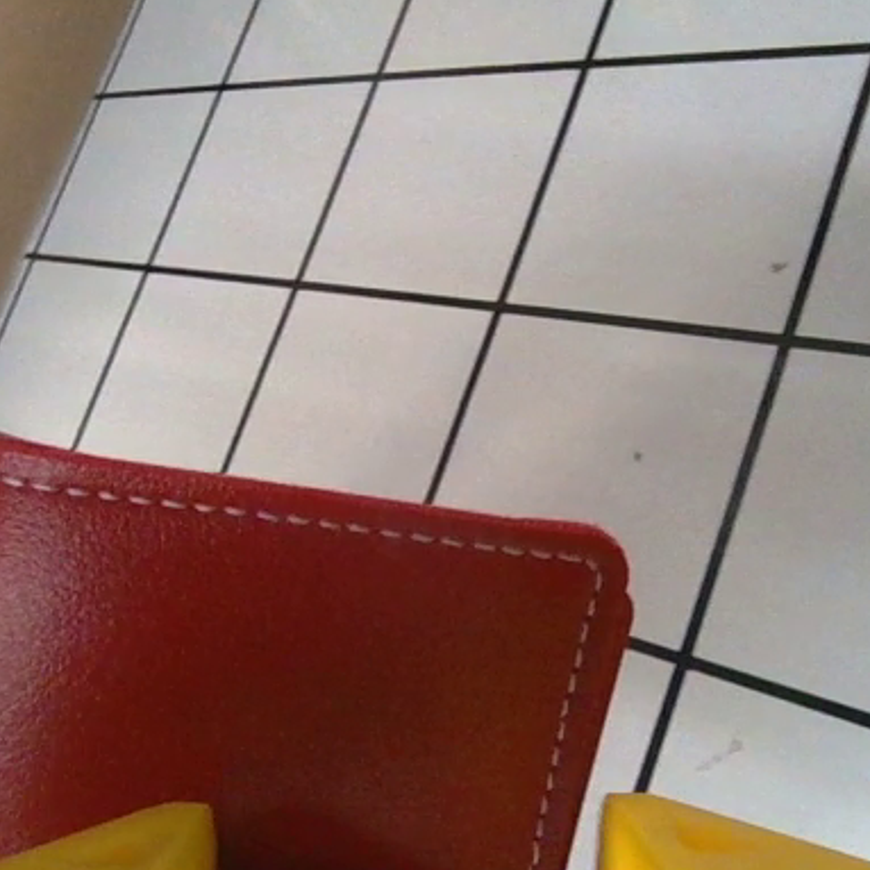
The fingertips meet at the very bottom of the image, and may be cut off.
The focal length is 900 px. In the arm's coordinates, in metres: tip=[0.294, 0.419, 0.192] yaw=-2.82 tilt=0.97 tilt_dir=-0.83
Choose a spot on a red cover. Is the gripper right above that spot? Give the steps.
Red cover: pixel (373, 678)
Going straight down, the gripper lands at: (405, 849)
Gap right in the image ≈ 0.004 m
Gap up in the image ≈ 0.015 m
Image right, in the arm's axes = (cos(yaw), sin(yaw)) = (cos(-2.82), sin(-2.82)) = (-0.949, -0.316)
Image up, in the arm's axes = (-sin(yaw), cos(yaw)) = (0.316, -0.949)
Move = gap right × image right + gap up × image up = 0.004 × (-0.949, -0.316) + 0.015 × (0.316, -0.949) = (0.001, -0.015) m
New position = tip + move = (0.294, 0.419) + (0.001, -0.015) = (0.295, 0.404) m
Distance to move = √(0.001² + (-0.015)²) = 0.015 m
Lined up (within 0.02 m)? 0.015 < 0.02, so yes
